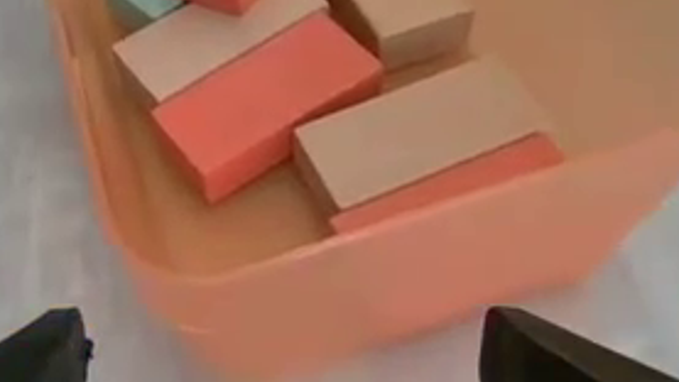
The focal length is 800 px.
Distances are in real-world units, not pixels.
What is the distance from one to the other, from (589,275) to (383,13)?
91mm

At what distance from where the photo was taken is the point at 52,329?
91 millimetres

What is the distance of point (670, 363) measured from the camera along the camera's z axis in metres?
0.196

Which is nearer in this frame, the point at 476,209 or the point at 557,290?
the point at 476,209

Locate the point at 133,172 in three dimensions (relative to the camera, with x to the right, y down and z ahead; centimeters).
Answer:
(-5.6, -0.5, 21.0)

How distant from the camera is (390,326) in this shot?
0.598 ft

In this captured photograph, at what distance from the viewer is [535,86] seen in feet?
0.741

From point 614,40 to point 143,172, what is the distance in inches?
4.78

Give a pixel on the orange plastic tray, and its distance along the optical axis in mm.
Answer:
(447, 265), 162 mm

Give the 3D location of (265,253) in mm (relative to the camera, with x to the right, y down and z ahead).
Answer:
(-20, 16, 207)

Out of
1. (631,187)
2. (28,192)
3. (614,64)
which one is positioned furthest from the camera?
(28,192)

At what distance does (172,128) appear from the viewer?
0.211 m

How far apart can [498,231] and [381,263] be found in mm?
24

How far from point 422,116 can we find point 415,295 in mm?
60

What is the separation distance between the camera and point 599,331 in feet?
0.657

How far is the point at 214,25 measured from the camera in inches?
9.22

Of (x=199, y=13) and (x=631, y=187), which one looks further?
(x=199, y=13)

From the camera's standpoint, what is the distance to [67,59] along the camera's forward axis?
15.7 centimetres
